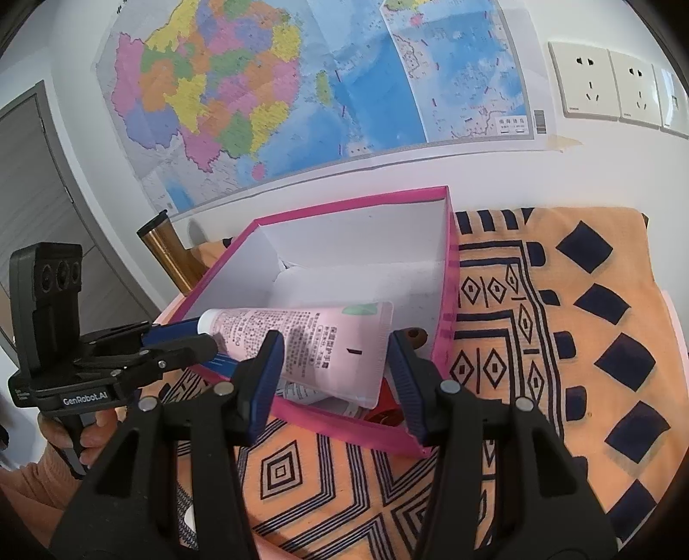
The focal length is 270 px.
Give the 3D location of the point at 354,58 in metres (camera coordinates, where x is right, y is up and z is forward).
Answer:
(0.024, 0.247, 0.235)

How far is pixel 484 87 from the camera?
19.8cm

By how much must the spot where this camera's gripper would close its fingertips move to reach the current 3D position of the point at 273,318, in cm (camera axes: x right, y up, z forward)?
(-3.7, 0.9, 2.4)

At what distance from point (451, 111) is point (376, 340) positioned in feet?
0.867

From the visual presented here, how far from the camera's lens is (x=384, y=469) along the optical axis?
17.1 cm

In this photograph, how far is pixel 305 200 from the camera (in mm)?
417

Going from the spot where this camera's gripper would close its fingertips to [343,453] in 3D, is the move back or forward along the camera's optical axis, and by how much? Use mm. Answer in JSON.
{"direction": "forward", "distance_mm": 65}

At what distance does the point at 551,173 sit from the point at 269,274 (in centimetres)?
43.4

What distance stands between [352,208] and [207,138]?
1.050 ft

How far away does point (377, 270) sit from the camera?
0.361 m

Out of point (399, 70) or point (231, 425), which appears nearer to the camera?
point (231, 425)

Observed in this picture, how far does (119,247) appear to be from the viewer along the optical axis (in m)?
1.094

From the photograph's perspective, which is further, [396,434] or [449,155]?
[449,155]

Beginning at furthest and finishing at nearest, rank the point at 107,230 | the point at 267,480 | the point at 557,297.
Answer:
the point at 107,230 > the point at 557,297 > the point at 267,480

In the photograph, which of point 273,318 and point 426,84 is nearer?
point 273,318

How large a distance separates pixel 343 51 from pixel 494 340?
35.8cm

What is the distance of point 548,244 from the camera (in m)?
0.234

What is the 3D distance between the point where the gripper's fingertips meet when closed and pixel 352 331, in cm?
1.2

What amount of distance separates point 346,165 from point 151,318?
1502 mm

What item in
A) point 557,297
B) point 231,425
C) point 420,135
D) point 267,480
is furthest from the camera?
point 420,135

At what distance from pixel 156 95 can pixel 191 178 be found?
22.0 cm

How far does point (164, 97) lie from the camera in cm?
37.2

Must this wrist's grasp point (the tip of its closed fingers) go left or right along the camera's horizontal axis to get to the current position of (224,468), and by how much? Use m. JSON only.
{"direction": "left", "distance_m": 0.027}

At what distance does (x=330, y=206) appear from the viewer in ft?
1.085

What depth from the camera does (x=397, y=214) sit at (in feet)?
0.988

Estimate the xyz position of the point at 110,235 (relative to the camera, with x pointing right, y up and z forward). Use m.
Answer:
(-1.204, 0.192, 1.040)

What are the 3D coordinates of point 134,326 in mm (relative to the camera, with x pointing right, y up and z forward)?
(-176, -49, 181)
